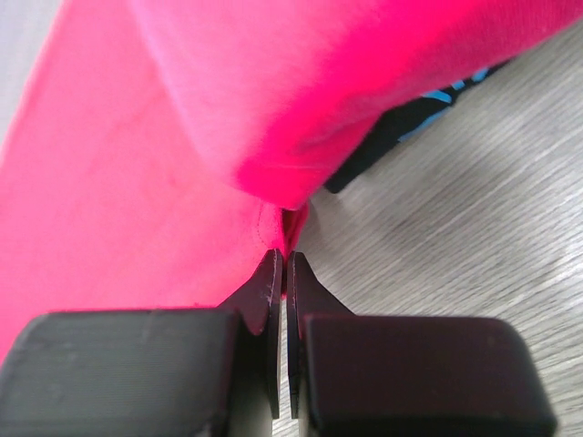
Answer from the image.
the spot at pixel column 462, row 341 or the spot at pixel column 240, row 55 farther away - The spot at pixel column 240, row 55.
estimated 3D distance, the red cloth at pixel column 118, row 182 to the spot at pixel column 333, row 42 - 21.2 cm.
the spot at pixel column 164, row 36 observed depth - 10.1 cm.
